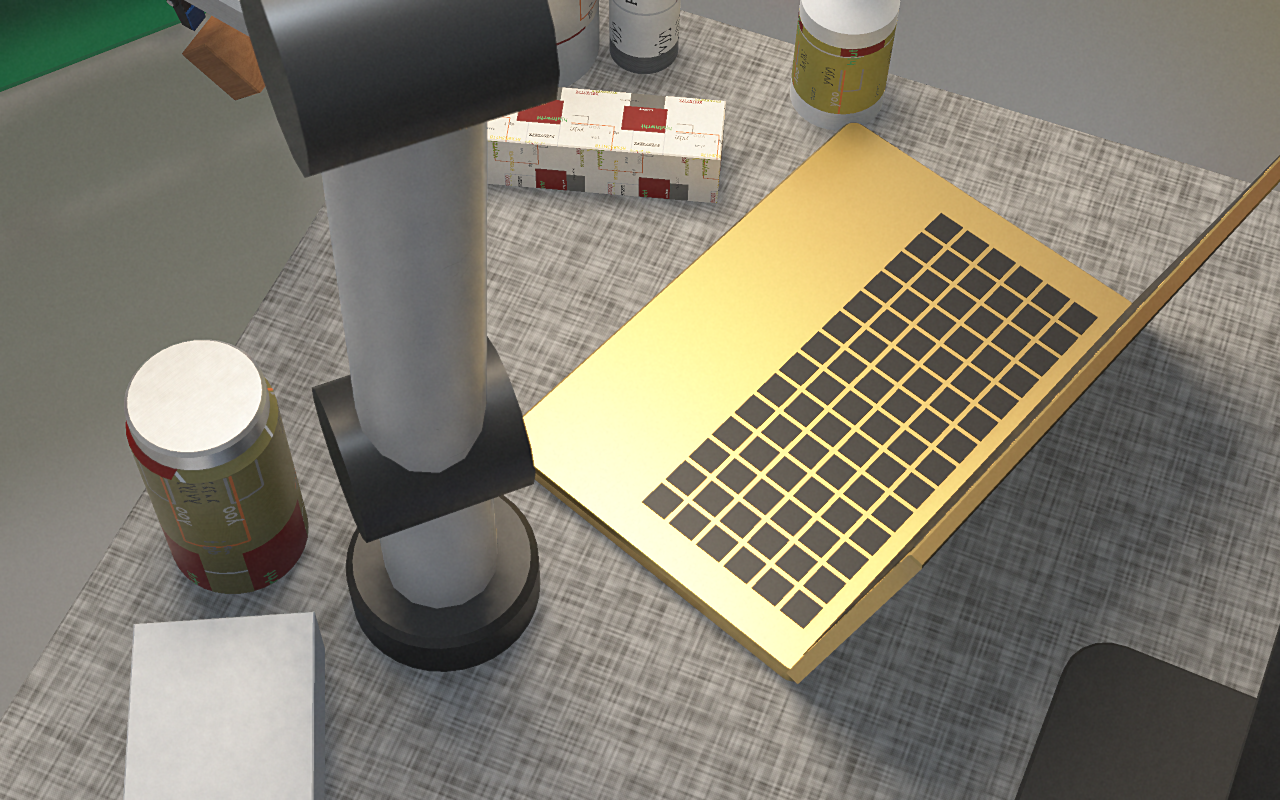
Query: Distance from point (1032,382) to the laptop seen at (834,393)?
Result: 11.0 cm
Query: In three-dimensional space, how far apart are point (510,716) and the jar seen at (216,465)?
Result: 19.8 cm
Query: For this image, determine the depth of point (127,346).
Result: 204.4 cm
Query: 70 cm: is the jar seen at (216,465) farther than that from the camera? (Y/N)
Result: Y
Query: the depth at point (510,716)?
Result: 98.8 cm
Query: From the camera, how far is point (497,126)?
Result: 114.4 cm
